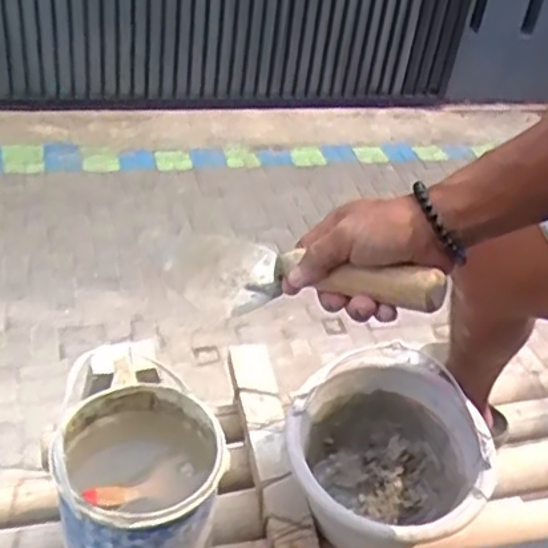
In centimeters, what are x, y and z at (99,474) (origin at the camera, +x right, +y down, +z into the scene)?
(-19.9, 22.8, 89.0)

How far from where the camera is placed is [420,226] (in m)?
0.52

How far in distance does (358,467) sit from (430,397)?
138mm

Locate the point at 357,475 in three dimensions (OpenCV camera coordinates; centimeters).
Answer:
(10.8, 26.1, 100.3)

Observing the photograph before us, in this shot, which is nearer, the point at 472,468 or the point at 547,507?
the point at 472,468

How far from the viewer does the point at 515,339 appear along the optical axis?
837 mm

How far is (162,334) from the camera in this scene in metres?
2.93

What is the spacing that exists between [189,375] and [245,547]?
6.428ft

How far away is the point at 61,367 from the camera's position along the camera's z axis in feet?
9.42

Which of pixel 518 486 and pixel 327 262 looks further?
pixel 518 486

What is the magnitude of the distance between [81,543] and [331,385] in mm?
343

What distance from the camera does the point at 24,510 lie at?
0.98 meters

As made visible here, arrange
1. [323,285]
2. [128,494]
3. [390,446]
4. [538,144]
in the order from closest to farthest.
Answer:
[538,144] → [323,285] → [128,494] → [390,446]

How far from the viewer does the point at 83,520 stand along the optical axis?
781 millimetres

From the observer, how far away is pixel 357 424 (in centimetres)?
100.8

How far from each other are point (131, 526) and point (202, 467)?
0.12 meters

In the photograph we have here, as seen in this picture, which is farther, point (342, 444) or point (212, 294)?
point (342, 444)

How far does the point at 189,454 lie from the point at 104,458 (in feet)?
0.32

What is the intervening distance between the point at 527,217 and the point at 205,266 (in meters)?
0.27

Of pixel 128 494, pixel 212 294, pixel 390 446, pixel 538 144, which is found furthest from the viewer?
pixel 390 446

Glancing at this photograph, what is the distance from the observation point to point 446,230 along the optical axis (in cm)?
52.0

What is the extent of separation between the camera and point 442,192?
1.682 ft

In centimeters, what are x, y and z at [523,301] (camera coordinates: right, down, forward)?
(24.3, 2.7, 74.9)
